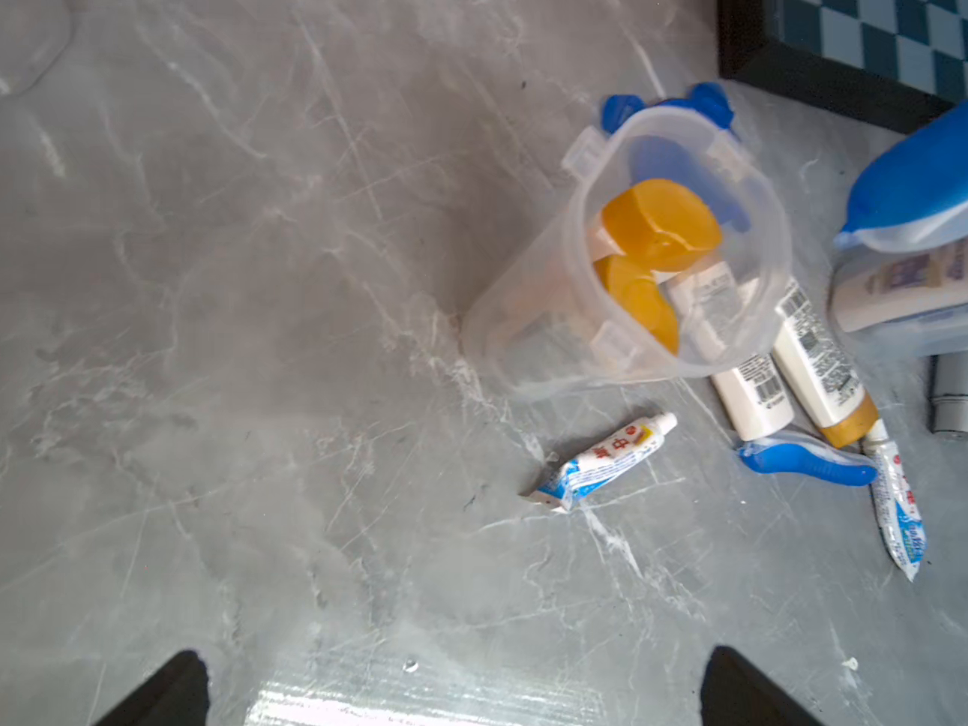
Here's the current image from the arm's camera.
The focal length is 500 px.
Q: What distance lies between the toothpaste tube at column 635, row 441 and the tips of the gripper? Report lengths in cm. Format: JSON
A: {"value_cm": 21.6}
